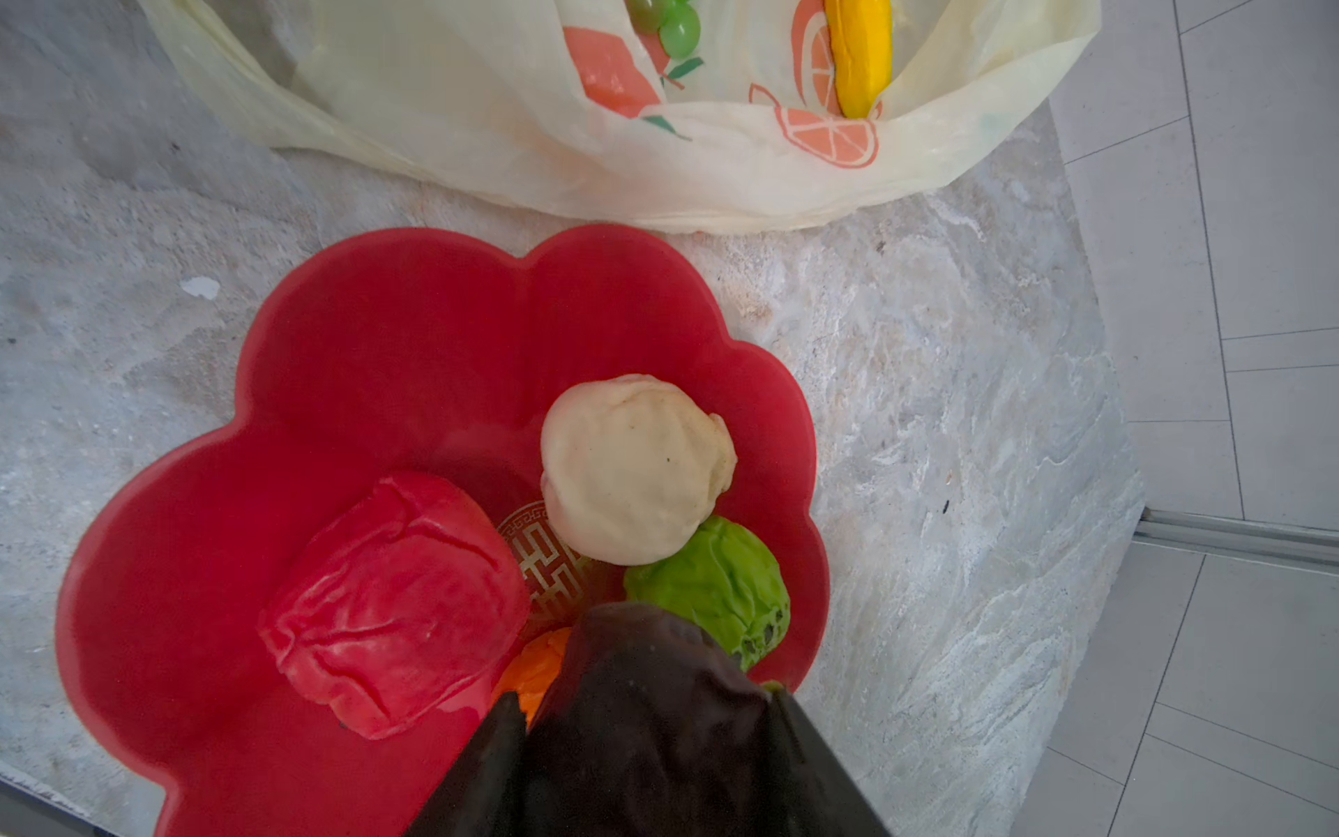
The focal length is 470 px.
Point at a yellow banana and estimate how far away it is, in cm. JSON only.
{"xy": [872, 30], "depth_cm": 26.3}
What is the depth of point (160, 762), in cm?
11.9
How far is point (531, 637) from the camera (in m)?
0.207
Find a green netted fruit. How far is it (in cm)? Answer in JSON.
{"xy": [718, 585], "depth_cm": 18.1}
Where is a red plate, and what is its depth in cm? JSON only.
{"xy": [415, 347], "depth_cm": 15.8}
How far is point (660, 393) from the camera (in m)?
0.172
